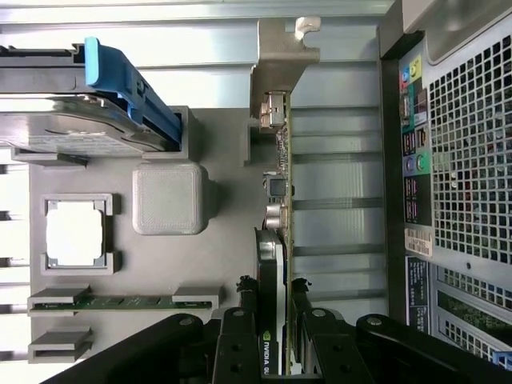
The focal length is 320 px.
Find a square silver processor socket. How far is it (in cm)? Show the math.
Location: (78, 218)
Endpoints: (79, 193), (80, 274)
Size in the image = sqrt((80 - 79)^2 + (274 - 193)^2) = 81 px
Real size ≈ 6.5 cm
Depth = focal length * real size / size in the image = 320 * 6.5 / 81 = 25.7 cm
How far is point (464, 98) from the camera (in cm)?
18.4
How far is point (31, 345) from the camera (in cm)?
24.0
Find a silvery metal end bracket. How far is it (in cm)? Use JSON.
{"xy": [283, 54], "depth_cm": 11.5}
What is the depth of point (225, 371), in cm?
7.4
